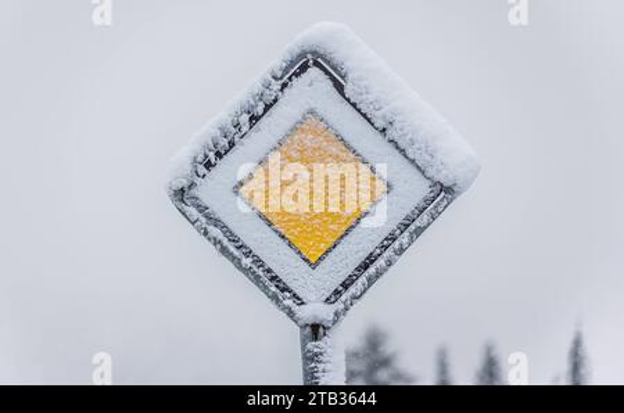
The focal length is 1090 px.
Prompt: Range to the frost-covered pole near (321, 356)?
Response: ~3.01m

